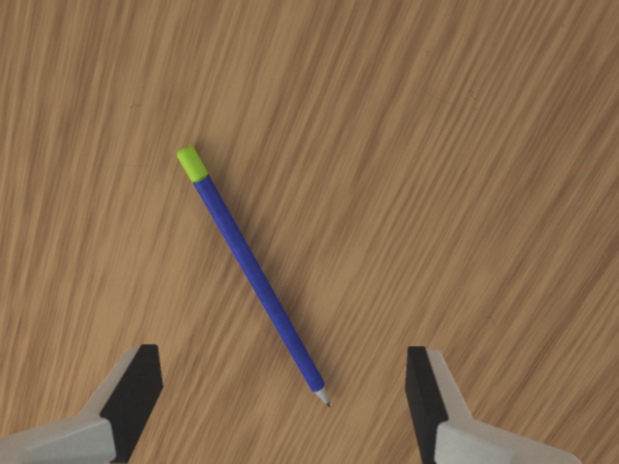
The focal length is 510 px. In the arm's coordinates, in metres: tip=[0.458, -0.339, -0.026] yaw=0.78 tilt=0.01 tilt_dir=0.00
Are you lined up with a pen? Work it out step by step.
Pen: at (251, 269)
Spot straight below the gripper: (293, 267)
Gap right in the picture ≈ -0.017 m
Gap up in the picture ≈ 0.003 m
Picture right, in the arm's axes = (cos(yaw), sin(yaw)) = (cos(0.78), sin(0.78)) = (0.711, 0.703)
Picture up, in the arm's axes = (-sin(yaw), cos(yaw)) = (-0.703, 0.711)
Move = gap right · picture right + gap up · picture up = -0.017 · (0.711, 0.703) + 0.003 · (-0.703, 0.711) = (-0.014, -0.010) m
Goal = tip + move = (0.458, -0.339) + (-0.014, -0.010) = (0.444, -0.349) m
Length of the move = √((-0.014)² + (-0.010)²) = 0.017 m
Lined up (within 0.02 m)? 0.017 < 0.02, so yes
